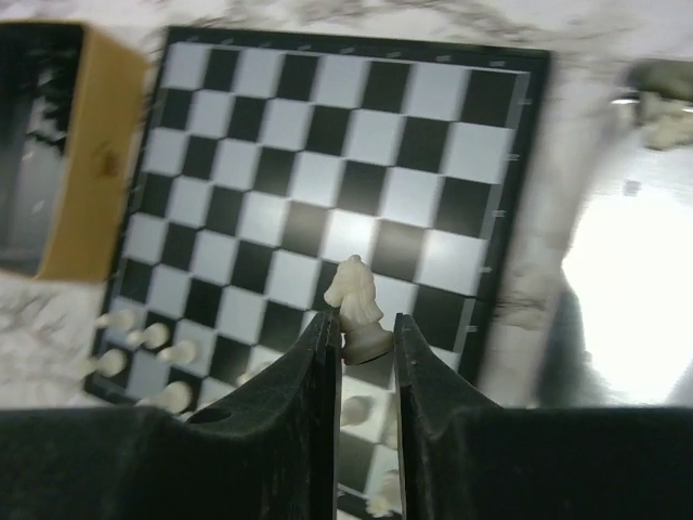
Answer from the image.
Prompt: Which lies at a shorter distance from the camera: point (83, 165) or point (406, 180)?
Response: Of point (83, 165) and point (406, 180), the one in front from the camera's view is point (406, 180).

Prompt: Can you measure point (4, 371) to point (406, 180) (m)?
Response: Point (4, 371) and point (406, 180) are 0.392 metres apart.

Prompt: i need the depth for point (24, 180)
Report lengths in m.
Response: From the viewpoint of this photo, point (24, 180) is 0.431 metres away.

